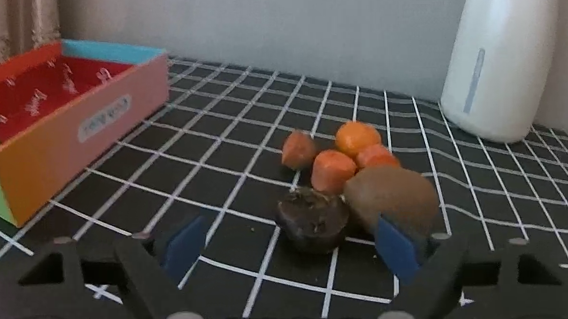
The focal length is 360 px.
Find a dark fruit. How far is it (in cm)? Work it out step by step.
Position in the image: (314, 219)
Edges: (277, 214), (346, 228)
Span in the image = √((346 − 277)² + (228 − 214)²) = 70 px
Physical span ≈ 4.1 cm
Depth = focal length × physical span ÷ span in the image = 360 × 4.1 ÷ 70 = 21.1 cm
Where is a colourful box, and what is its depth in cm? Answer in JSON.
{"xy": [74, 117], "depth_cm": 21.8}
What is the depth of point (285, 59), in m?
0.517
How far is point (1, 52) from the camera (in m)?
0.482
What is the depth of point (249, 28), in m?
0.511
